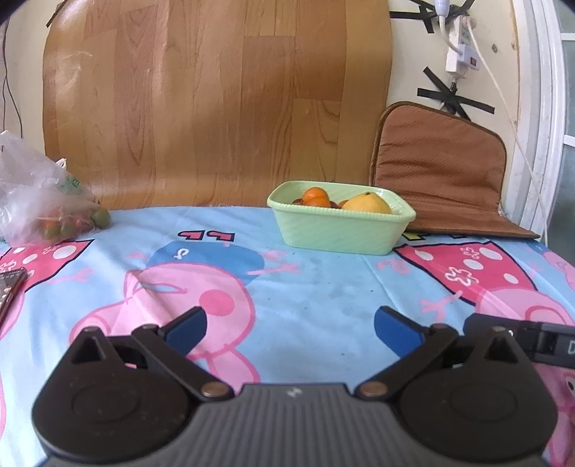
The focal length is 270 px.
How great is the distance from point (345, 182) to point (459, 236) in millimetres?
251

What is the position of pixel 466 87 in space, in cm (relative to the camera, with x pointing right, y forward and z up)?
(39.3, 43.5, 36.4)

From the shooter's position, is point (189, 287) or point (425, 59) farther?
point (425, 59)

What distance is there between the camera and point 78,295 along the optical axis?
20.0cm

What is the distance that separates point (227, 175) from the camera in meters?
0.498

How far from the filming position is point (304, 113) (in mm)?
450

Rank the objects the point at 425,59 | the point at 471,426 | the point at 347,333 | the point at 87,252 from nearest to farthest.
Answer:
the point at 471,426
the point at 347,333
the point at 87,252
the point at 425,59

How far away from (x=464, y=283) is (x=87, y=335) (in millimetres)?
319

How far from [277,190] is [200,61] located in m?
0.297

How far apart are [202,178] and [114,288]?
32.9 centimetres

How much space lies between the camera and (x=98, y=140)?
0.426 m

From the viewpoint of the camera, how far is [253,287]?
240 mm

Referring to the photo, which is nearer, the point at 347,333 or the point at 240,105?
the point at 347,333

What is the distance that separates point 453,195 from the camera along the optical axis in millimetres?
521

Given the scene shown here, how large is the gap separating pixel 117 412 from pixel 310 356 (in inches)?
5.68

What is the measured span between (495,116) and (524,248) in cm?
35.9

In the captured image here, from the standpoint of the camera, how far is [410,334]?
10.3cm

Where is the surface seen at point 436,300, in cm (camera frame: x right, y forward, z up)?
(13.5, 22.5, -5.1)

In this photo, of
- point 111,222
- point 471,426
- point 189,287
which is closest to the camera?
point 471,426

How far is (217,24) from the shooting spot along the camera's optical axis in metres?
0.347

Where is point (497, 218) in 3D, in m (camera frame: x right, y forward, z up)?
(0.472, 0.490, 0.066)

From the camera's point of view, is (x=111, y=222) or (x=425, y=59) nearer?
(x=111, y=222)

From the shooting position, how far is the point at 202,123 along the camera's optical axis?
1.446 feet
